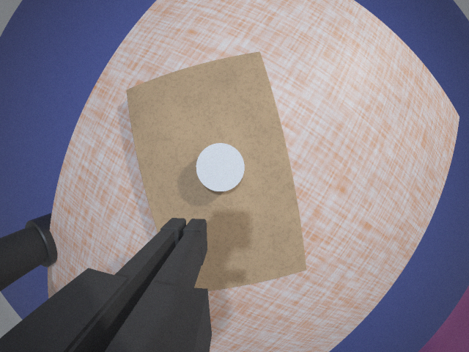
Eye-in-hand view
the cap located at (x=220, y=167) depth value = 16.4 cm
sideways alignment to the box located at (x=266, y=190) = right: 5.9 cm
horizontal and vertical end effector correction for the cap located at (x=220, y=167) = right: 1.6 cm, then up: 4.1 cm
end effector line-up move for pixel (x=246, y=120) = right: 4.0 cm, then up: 8.5 cm
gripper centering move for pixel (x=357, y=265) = right: 20.1 cm, then down: 9.5 cm
